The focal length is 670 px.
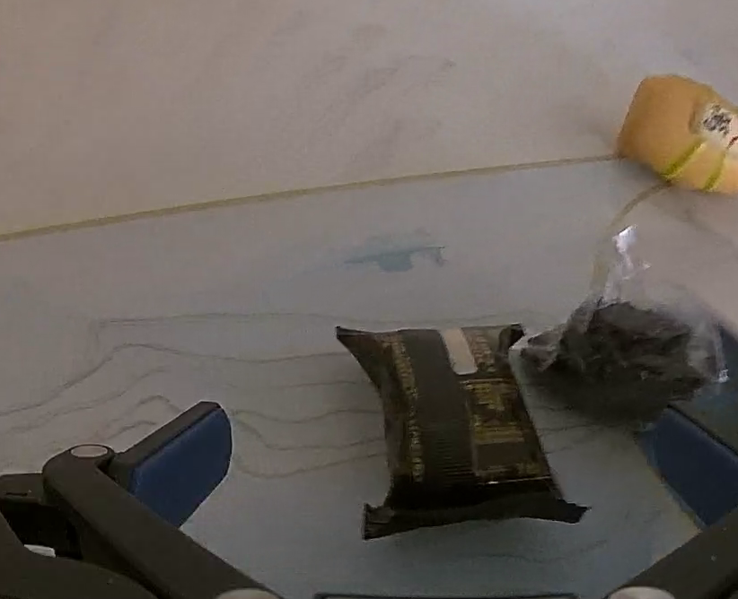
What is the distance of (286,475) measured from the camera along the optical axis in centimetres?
18.3

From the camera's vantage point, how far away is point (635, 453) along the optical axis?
195 millimetres

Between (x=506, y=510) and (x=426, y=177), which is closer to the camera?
(x=506, y=510)

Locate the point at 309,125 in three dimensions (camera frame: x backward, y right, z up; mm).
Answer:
(-291, -27, 77)

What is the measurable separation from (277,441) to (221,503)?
0.025m

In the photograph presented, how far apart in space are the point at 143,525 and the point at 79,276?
162 millimetres

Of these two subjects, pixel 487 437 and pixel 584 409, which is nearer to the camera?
pixel 487 437

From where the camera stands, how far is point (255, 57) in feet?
1.067

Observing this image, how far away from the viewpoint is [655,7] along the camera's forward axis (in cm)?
45.0

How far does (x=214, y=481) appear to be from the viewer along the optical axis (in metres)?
0.131

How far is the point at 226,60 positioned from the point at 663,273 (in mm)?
233

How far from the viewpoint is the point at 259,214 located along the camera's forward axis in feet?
0.821

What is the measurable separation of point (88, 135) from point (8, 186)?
0.146 feet

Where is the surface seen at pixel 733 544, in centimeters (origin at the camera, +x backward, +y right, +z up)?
(-6.6, 4.2, -3.0)

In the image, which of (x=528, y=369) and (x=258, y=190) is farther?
(x=258, y=190)

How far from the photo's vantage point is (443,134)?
0.297m

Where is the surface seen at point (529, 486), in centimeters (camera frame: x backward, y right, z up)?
(-15.7, 3.8, -4.6)

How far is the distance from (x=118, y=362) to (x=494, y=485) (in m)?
0.120

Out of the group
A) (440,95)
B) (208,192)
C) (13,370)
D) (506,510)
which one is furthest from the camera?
(440,95)

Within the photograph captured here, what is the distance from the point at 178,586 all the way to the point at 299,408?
0.130 meters

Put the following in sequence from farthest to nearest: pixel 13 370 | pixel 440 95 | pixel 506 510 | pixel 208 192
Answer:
1. pixel 440 95
2. pixel 208 192
3. pixel 13 370
4. pixel 506 510

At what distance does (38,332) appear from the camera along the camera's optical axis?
20.3 cm

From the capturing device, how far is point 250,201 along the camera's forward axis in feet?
0.833
